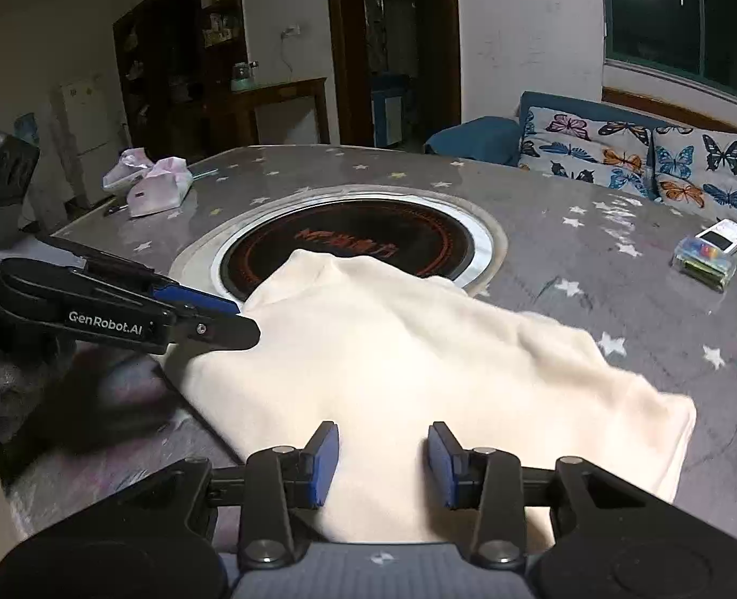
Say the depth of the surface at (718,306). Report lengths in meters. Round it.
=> 0.25 m.
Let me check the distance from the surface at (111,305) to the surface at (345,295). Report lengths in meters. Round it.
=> It comes to 0.14 m.
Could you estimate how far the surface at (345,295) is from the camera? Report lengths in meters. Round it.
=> 0.25 m, roughly.
